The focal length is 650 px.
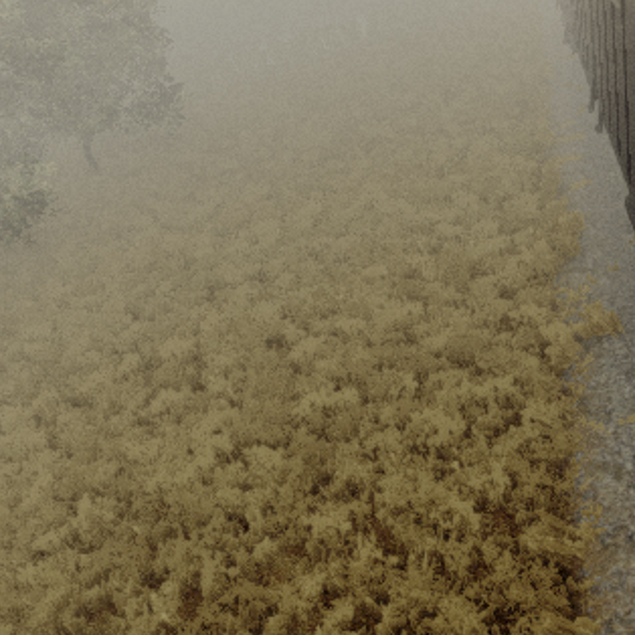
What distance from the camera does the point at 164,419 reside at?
1133 cm

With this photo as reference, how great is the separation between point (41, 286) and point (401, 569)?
45.2 feet

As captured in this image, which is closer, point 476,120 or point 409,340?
point 409,340

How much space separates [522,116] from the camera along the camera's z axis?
2103cm

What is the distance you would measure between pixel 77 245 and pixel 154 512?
13.4m

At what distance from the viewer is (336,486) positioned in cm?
911

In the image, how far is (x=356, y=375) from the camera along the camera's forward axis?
11388mm

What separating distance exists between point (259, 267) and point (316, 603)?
360 inches

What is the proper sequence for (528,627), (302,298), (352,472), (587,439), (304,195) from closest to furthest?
1. (528,627)
2. (587,439)
3. (352,472)
4. (302,298)
5. (304,195)

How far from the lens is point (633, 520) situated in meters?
7.26

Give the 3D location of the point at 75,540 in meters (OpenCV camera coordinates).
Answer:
(-3.54, 3.24, 9.85)

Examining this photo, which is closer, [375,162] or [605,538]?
[605,538]

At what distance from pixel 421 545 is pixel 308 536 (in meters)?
1.41

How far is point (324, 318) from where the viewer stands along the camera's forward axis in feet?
44.3

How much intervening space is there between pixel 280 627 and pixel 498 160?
13895 mm

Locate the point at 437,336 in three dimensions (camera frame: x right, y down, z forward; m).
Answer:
(2.08, 0.29, 11.14)

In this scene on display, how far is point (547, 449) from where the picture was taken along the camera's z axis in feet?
28.3

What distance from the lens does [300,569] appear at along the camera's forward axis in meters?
8.12

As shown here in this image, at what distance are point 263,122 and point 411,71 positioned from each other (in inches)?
301

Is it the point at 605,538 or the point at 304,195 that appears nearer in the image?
the point at 605,538

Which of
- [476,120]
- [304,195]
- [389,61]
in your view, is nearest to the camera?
[304,195]

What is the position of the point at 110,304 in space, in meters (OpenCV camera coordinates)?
(-4.94, -0.37, 15.59)

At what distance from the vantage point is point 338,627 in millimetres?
7425
